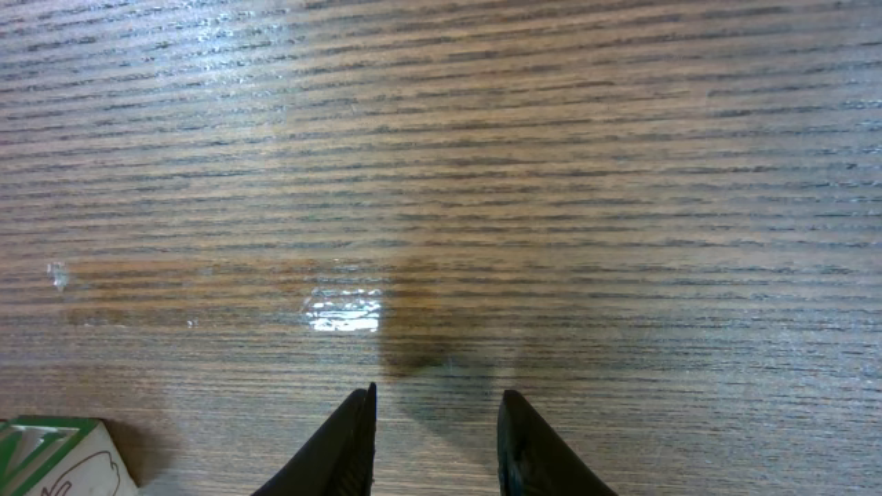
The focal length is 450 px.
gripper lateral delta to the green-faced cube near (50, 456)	left: 0.10 meters
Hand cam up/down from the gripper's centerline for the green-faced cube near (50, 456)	down
